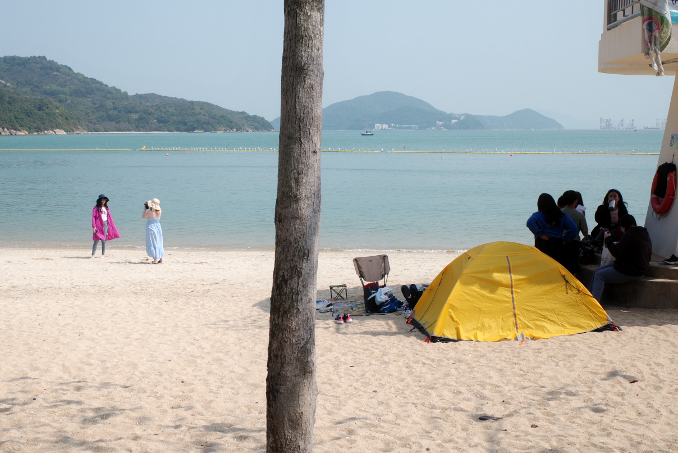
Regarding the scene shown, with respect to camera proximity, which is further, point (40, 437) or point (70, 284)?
point (70, 284)

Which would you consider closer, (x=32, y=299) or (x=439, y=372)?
(x=439, y=372)

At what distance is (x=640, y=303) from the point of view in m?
9.09

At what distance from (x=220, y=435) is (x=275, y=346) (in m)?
2.23

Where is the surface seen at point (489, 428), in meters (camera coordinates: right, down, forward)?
(1.11, 1.51, 5.23)

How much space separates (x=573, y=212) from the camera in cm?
970

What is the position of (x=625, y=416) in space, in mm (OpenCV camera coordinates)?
(2192, 1473, 5563)

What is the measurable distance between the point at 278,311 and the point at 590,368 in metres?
4.78

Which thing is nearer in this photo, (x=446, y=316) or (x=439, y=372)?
(x=439, y=372)

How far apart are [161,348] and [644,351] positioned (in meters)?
5.01

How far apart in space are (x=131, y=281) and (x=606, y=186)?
40100 millimetres

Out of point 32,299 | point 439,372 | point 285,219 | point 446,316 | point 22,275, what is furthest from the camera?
point 22,275

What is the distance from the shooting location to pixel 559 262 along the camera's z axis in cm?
877

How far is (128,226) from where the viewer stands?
78.7 ft

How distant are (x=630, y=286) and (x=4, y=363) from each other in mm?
7565

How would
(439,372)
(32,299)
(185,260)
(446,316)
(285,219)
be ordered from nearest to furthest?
(285,219), (439,372), (446,316), (32,299), (185,260)

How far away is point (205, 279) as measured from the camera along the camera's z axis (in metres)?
12.3

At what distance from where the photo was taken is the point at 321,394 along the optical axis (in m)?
5.84

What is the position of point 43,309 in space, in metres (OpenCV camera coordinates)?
(-4.10, 1.15, 8.91)

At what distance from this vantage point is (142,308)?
362 inches

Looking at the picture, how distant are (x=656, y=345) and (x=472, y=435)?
336 centimetres

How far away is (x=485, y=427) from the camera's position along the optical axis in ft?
17.2

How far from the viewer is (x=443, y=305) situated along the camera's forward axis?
7943 millimetres
